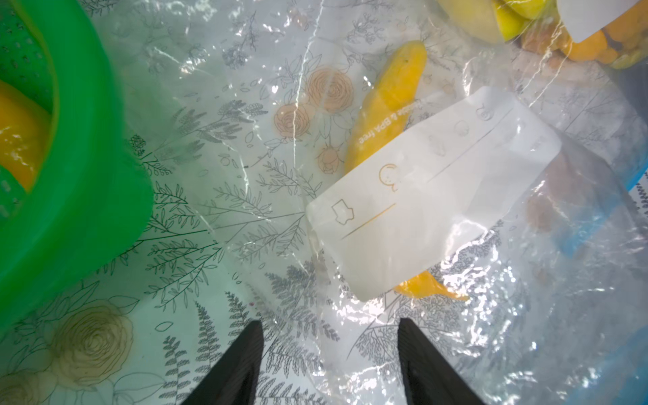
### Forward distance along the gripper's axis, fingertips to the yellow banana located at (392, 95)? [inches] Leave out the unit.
4.5

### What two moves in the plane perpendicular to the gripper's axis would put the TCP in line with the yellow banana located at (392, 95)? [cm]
4.6 right and 7.7 up

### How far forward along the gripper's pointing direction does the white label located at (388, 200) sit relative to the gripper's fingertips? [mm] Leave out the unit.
35

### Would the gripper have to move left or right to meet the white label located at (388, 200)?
right

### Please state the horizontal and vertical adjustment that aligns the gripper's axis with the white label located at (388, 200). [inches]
1.1 right and 1.5 up

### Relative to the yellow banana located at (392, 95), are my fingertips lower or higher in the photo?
lower

